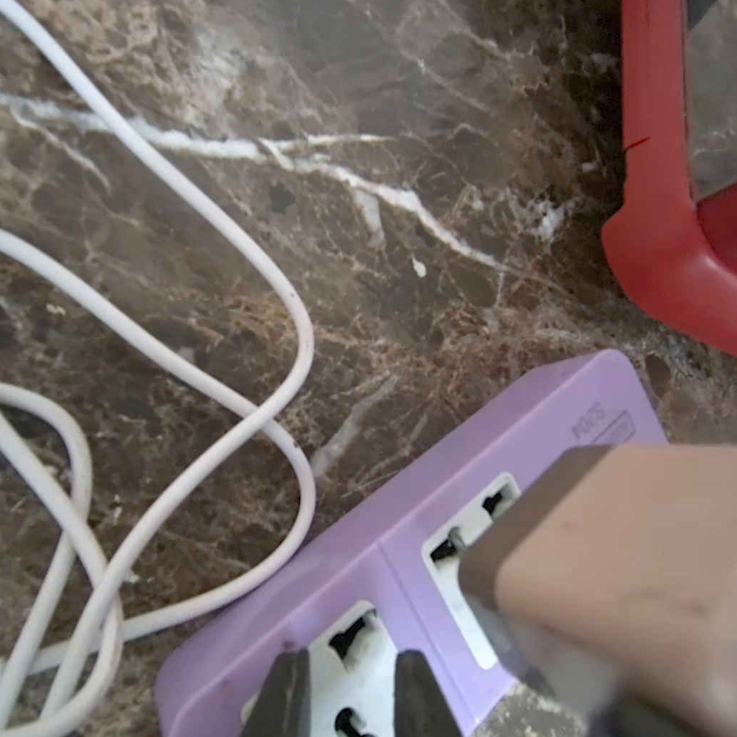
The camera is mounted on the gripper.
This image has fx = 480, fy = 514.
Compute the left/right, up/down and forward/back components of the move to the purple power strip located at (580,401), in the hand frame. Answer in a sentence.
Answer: Your fingertips get to the purple power strip located at (580,401) if you move the hand 6.7 cm right, 2.7 cm up and 6.2 cm forward.
